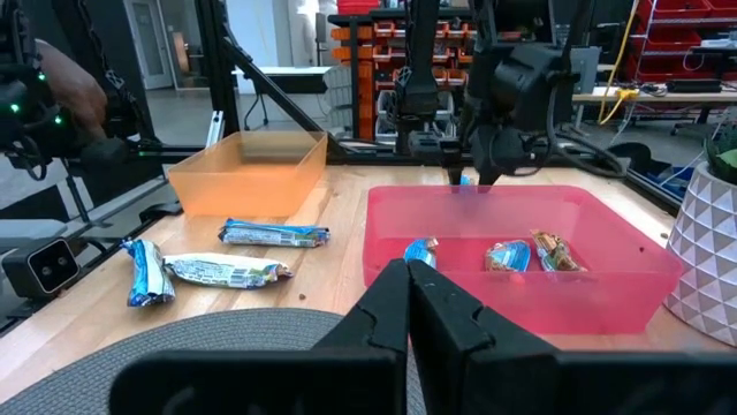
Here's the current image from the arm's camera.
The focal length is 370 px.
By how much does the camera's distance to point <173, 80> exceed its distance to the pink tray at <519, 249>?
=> 4.121 m.
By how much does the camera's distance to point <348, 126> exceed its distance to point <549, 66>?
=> 2.478 m.
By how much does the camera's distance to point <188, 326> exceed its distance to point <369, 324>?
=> 0.256 m.
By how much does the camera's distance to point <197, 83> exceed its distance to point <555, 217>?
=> 4.139 m.
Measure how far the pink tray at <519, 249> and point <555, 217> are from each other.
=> 0.091 m.
